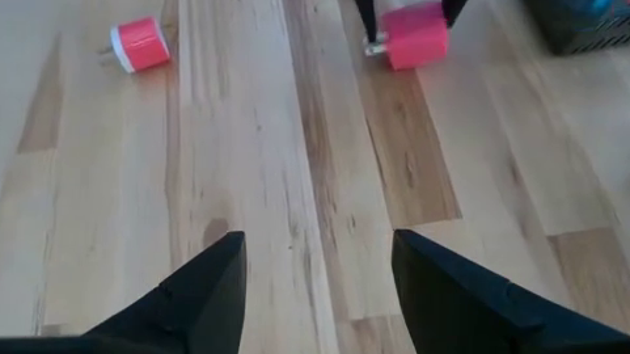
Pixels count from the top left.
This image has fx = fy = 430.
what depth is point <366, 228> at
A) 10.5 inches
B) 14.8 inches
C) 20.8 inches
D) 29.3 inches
A) 10.5 inches
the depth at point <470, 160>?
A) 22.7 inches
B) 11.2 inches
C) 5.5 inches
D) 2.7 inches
B) 11.2 inches
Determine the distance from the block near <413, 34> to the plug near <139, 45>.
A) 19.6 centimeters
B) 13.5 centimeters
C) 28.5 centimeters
A) 19.6 centimeters
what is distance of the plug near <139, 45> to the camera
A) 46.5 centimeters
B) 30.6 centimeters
B) 30.6 centimeters
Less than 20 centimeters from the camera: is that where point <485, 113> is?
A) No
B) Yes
A) No
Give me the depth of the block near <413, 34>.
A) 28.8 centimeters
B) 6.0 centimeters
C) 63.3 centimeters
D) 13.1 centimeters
A) 28.8 centimeters
